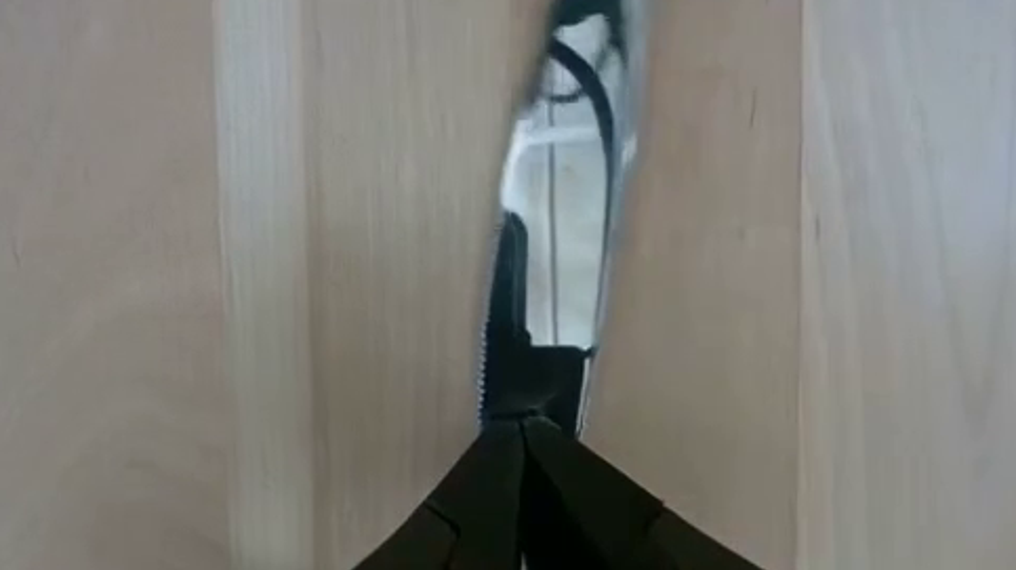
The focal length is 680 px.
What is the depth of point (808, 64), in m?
0.098
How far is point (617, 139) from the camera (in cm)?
9.7
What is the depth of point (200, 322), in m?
0.095
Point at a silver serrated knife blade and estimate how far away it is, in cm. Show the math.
Pixel: (575, 133)
Endpoints: (501, 175), (621, 198)
Size in the image = sqrt((621 - 501)**2 + (198 - 175)**2) = 122 px
Physical size ~ 1.8 cm
Distance from the camera = focal length * physical size / size in the image = 680 * 1.8 / 122 = 10.0 cm
